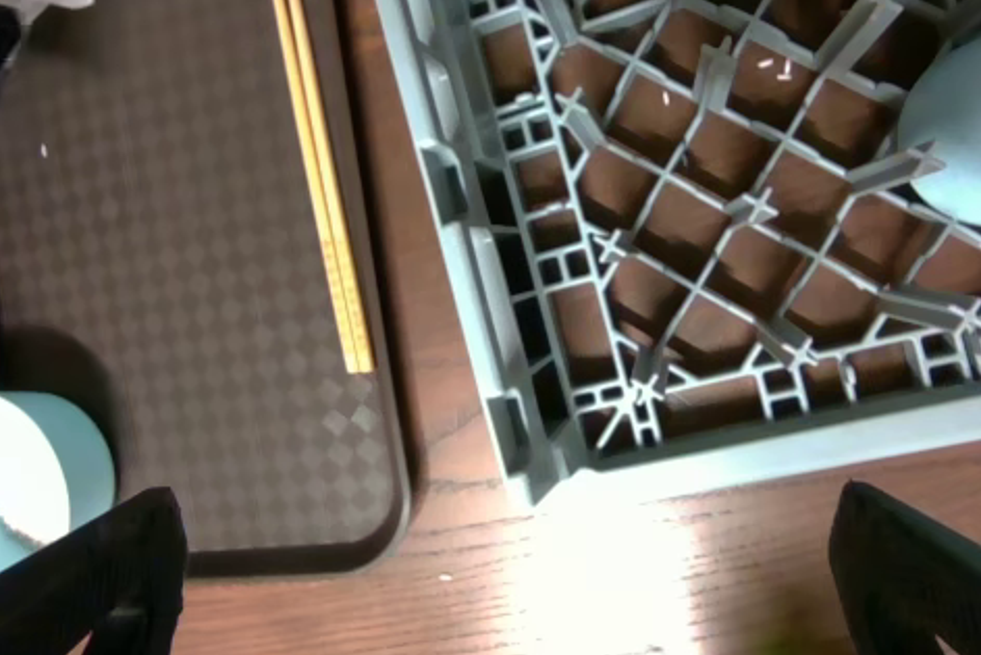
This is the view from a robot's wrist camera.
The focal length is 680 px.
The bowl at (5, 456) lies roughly 43.9 centimeters from the fingertips.
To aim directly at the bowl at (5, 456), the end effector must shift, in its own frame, down.
